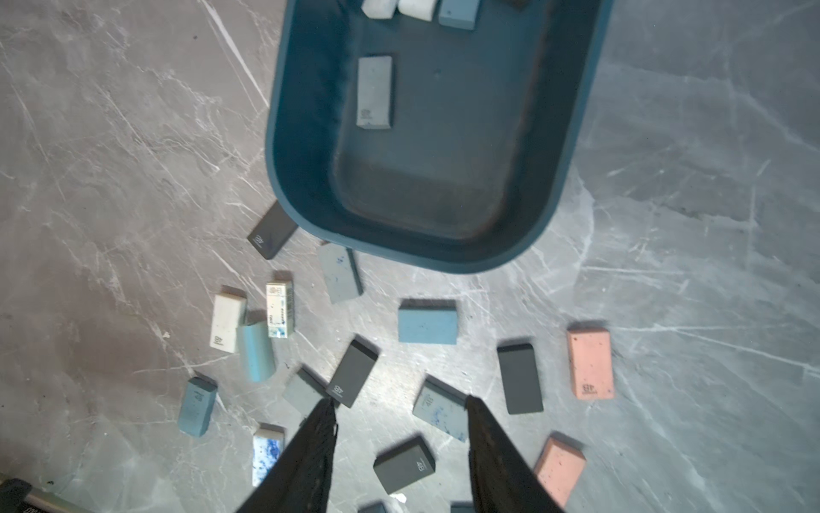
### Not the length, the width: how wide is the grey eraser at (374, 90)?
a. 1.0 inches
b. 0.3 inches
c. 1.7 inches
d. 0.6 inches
a

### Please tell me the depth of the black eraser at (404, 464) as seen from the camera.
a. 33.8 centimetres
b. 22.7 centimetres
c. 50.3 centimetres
b

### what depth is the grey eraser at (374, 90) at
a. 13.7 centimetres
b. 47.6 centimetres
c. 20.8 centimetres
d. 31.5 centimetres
c

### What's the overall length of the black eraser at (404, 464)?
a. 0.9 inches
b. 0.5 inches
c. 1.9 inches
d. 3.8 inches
c

